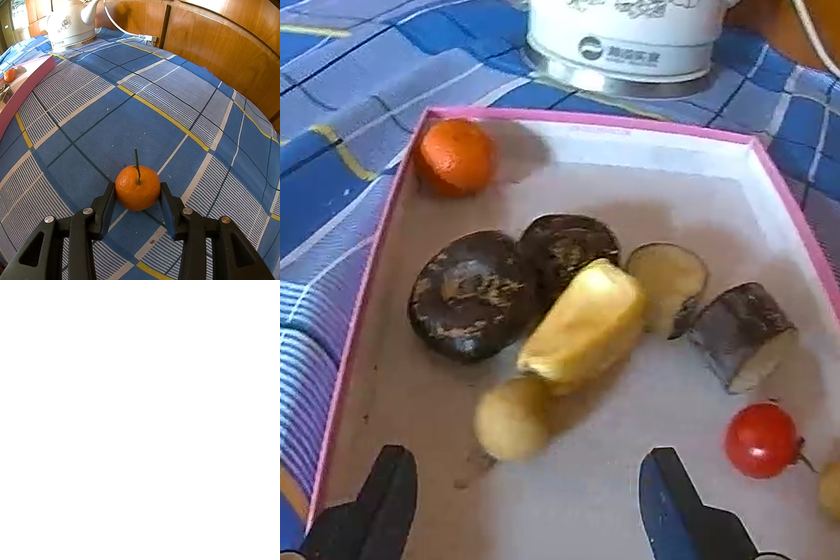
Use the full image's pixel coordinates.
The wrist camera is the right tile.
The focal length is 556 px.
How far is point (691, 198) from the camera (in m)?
0.285
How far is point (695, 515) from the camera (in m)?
0.089
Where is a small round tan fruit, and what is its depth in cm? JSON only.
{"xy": [513, 418], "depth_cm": 16.9}
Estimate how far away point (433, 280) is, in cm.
20.1
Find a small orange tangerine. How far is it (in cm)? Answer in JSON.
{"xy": [454, 156], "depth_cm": 25.2}
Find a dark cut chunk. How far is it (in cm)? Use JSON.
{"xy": [743, 323], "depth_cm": 18.5}
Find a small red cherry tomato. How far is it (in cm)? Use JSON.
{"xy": [762, 440], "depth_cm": 16.7}
